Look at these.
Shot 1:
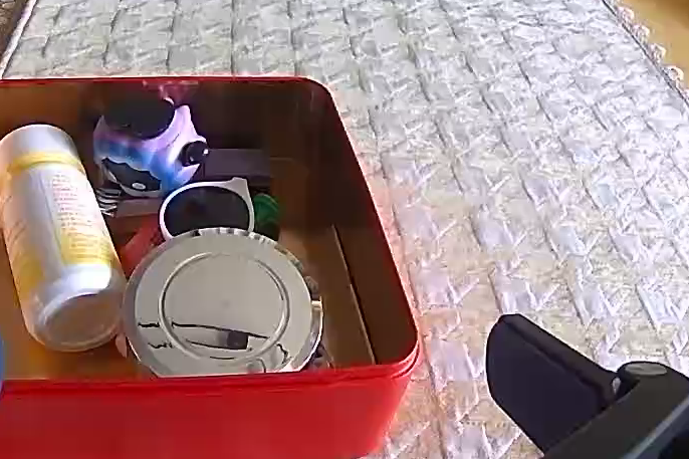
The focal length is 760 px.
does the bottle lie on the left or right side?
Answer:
left
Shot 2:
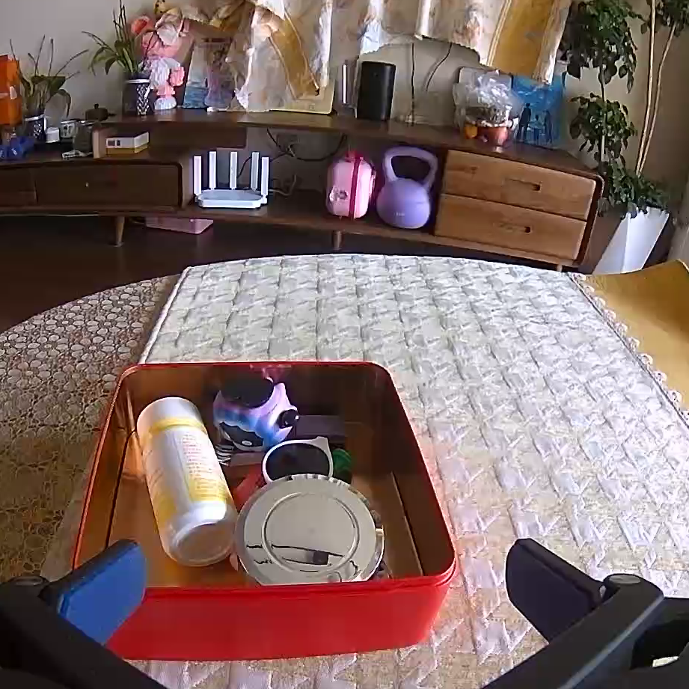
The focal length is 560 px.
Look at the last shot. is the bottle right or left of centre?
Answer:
left
